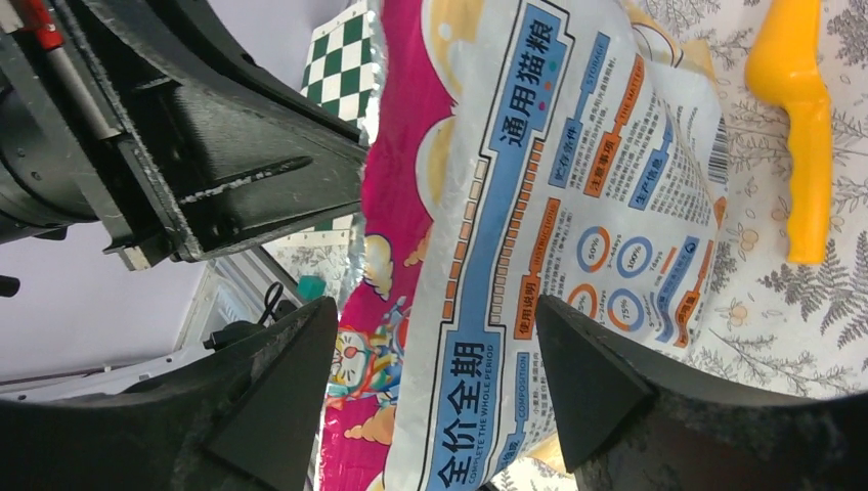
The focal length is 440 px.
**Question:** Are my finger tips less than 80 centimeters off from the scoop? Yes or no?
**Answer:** yes

